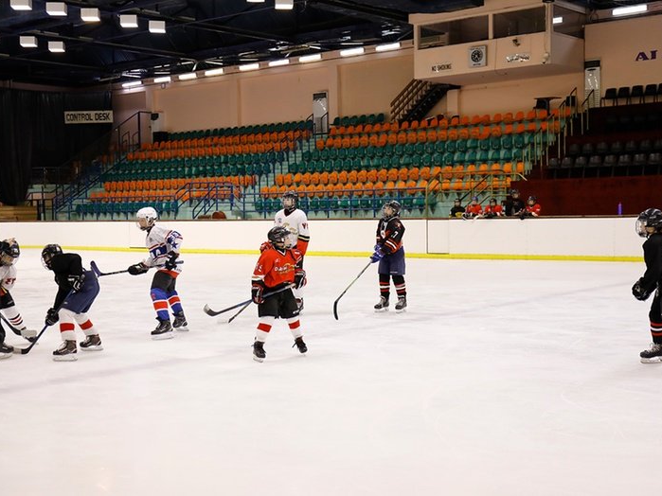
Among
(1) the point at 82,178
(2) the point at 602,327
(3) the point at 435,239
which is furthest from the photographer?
(1) the point at 82,178

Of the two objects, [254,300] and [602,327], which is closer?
[254,300]

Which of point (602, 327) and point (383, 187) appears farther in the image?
point (383, 187)

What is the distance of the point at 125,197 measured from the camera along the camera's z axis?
2800 cm

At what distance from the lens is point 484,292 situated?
37.2 ft

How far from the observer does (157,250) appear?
25.0 ft

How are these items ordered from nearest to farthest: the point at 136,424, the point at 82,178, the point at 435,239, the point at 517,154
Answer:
the point at 136,424 < the point at 435,239 < the point at 517,154 < the point at 82,178

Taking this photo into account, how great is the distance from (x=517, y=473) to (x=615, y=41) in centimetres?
2264

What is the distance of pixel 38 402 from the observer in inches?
198

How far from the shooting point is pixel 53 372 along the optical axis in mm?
6002

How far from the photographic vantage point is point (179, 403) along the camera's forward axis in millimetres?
4972

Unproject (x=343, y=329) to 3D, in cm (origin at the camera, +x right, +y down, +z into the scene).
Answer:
(11, 76, 813)

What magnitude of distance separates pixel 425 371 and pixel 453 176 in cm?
1687

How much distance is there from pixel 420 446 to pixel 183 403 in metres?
1.57

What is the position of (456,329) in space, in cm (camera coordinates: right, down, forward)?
(115, 75, 801)

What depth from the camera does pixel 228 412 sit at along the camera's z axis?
474cm

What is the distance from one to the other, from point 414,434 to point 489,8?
20629 mm

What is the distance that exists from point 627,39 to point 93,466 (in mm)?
23148

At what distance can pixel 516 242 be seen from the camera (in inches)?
716

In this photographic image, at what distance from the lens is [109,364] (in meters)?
6.30

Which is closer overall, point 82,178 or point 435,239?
point 435,239

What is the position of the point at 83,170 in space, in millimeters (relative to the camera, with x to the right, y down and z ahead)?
(-9287, -2901, 32379)

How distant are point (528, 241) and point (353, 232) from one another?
4.17m
